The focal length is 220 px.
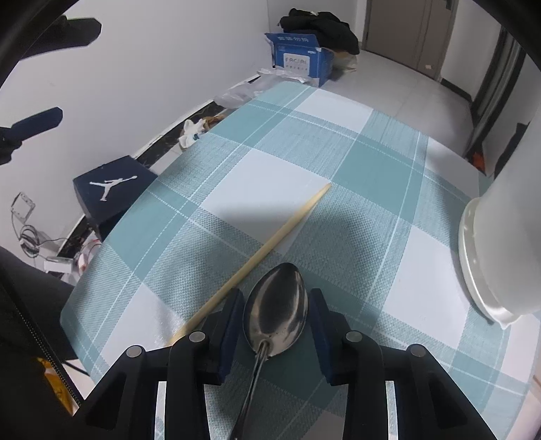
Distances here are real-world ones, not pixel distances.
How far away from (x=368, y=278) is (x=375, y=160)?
104mm

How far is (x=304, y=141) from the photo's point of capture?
0.602 ft

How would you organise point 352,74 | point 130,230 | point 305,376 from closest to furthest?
point 305,376 < point 130,230 < point 352,74

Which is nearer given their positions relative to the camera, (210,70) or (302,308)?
(302,308)

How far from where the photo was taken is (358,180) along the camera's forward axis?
159mm

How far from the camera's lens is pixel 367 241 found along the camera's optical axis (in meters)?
0.134

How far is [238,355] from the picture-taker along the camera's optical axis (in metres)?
0.104

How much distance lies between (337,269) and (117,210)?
53.6 centimetres

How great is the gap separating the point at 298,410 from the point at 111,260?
17.2 centimetres

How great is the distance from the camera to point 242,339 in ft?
0.357

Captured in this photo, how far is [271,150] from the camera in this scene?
0.591 ft

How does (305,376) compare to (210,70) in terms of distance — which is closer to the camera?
(305,376)

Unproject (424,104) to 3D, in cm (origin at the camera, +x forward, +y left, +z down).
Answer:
(101.9, -99.6, -79.0)

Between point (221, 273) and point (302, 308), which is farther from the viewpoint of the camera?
point (221, 273)

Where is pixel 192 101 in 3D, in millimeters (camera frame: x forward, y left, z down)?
(811, 341, -523)

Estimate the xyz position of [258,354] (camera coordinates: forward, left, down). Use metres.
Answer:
(0.097, 0.007, 0.069)

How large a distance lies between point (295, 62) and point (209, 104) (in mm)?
540

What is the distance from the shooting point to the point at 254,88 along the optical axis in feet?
2.637

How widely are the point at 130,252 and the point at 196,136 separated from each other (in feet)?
2.122

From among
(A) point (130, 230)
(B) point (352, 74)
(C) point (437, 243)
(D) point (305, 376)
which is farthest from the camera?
(B) point (352, 74)

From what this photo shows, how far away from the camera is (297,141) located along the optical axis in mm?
184

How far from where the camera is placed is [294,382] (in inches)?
3.75
